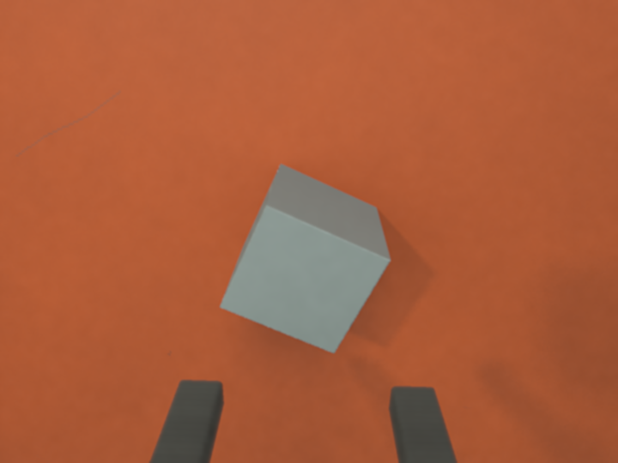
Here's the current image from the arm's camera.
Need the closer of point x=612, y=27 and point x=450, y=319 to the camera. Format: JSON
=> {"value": "point x=612, y=27"}
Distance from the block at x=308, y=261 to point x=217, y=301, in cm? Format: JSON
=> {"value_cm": 8.1}
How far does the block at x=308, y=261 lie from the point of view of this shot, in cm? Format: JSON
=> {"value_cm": 15.2}
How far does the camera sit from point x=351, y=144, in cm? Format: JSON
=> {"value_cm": 18.6}
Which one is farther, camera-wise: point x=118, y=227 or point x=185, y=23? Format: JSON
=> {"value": "point x=118, y=227"}
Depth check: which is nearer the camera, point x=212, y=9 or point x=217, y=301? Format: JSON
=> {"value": "point x=212, y=9"}
